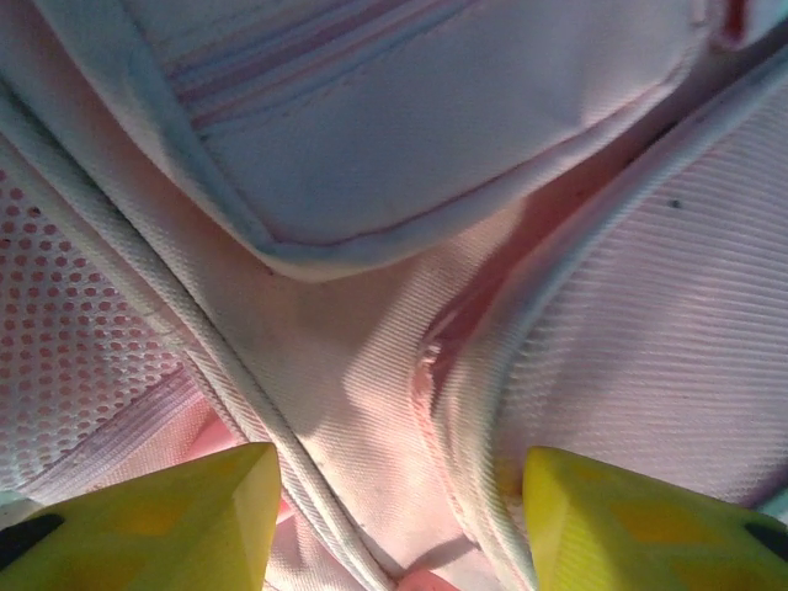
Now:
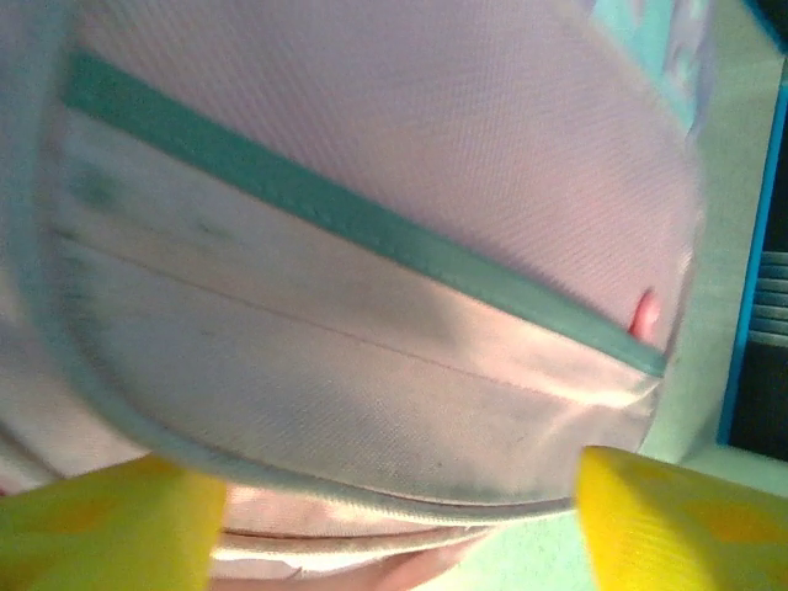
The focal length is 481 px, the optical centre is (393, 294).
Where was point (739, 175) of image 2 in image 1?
out of view
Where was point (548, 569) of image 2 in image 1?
out of view
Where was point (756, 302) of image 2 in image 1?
out of view
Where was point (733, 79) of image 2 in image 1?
out of view
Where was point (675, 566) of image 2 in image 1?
on the gripper
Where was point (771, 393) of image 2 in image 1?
out of view
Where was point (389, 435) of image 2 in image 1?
out of view
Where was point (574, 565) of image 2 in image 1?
out of view
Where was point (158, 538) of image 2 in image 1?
on the gripper
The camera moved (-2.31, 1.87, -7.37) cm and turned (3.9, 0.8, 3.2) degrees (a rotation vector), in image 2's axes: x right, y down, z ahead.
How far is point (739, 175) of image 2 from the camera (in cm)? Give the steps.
Match in image 1: out of view, so can't triangulate
Depth ≈ 55.6 cm
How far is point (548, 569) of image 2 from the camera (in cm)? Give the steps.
Match in image 1: out of view, so can't triangulate
Depth ≈ 40.3 cm
